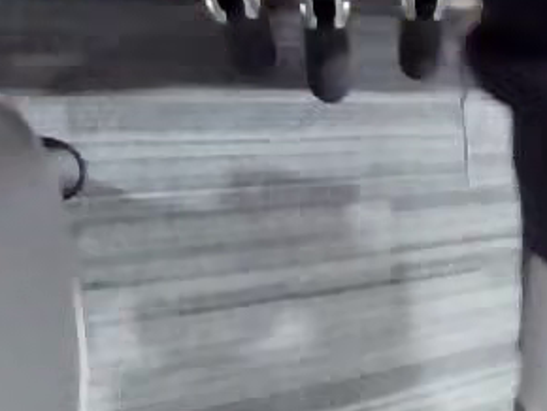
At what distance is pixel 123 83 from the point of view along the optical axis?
571 millimetres

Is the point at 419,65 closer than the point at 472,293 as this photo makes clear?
Yes

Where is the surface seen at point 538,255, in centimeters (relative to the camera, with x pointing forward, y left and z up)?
(6.3, -3.1, -0.6)

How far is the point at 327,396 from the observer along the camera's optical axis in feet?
2.120

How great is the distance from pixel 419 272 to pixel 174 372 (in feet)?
0.964

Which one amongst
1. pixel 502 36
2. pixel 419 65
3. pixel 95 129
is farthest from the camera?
pixel 95 129

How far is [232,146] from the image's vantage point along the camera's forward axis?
1.984 ft

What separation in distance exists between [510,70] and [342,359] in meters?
0.628

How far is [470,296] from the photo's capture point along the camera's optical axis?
27.88 inches

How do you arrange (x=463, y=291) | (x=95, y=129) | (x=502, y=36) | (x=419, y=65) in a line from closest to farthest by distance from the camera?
1. (x=502, y=36)
2. (x=419, y=65)
3. (x=95, y=129)
4. (x=463, y=291)

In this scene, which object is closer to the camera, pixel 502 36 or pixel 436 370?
pixel 502 36

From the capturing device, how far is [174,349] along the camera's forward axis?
59.5 cm

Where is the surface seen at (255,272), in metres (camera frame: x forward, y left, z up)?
(0.616, 0.016, -0.070)

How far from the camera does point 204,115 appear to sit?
0.595m

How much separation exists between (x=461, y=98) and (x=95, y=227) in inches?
17.52

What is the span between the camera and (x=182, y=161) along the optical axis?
59.0cm

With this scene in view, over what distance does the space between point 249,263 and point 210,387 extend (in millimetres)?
128

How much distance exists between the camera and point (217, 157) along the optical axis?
1.969ft

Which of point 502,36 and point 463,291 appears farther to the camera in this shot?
point 463,291

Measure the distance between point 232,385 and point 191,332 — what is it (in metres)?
0.072

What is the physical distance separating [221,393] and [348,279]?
17.5 centimetres

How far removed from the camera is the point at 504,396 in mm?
733

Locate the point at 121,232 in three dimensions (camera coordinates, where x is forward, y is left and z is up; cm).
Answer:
(57.5, 13.8, -2.5)
